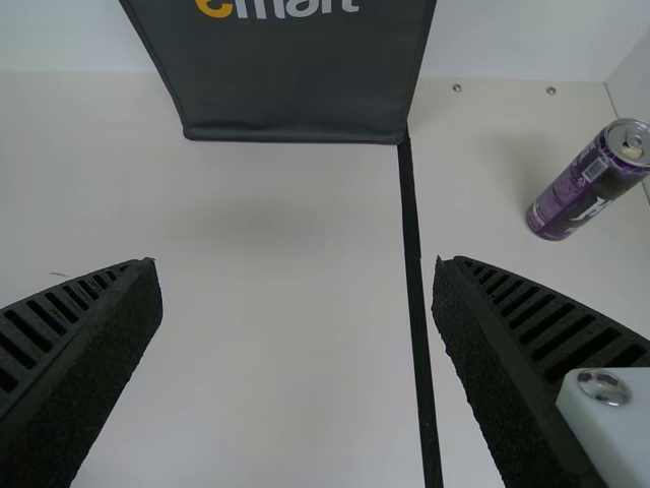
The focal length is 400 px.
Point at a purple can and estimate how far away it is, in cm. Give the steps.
Pixel: (594, 183)
Edge pixels: (575, 157), (610, 202)
Size in the image = √((610 - 575)² + (202 - 157)²) = 57 px
Real size ≈ 5.6 cm
Depth = focal length × real size / size in the image = 400 × 5.6 / 57 = 39.3 cm
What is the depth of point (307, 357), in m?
0.420
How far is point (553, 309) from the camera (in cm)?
8.3
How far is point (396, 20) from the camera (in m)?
0.384
